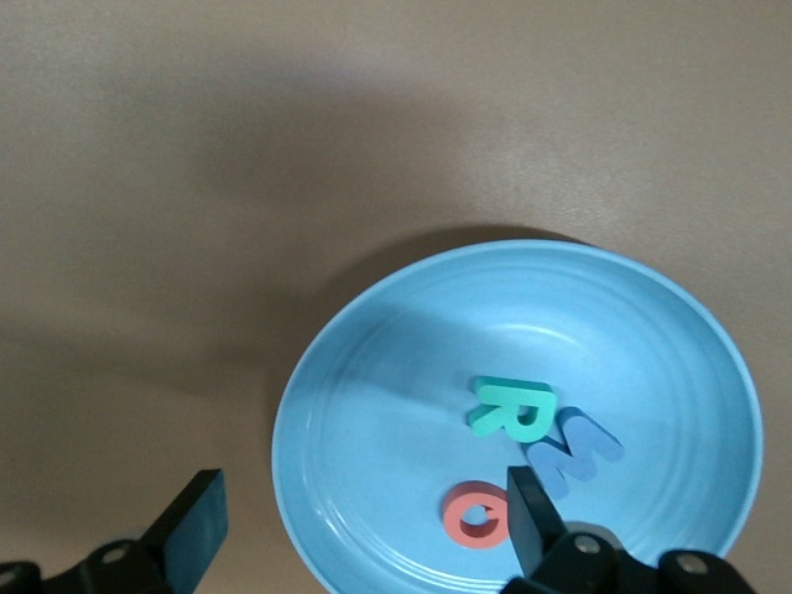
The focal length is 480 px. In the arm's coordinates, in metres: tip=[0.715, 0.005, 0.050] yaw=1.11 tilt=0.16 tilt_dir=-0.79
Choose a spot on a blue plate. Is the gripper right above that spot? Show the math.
Blue plate: pixel (375, 442)
Where the gripper would land: (378, 409)
Error right in the image ≈ -0.002 m
Error up in the image ≈ -0.017 m
Image right, in the arm's axes = (cos(yaw), sin(yaw)) = (cos(1.11), sin(1.11)) = (0.445, 0.896)
Image up, in the arm's axes = (-sin(yaw), cos(yaw)) = (-0.896, 0.445)
Move = error right × image right + error up × image up = -0.002 × (0.445, 0.896) + (-0.017) × (-0.896, 0.445) = (0.014, -0.009) m
Goal = tip + move = (0.715, 0.005) + (0.014, -0.009) = (0.729, -0.004) m
Length of the move = √(0.014² + (-0.009)²) = 0.017 m
Lined up (within 0.02 m)? 0.017 < 0.02, so yes
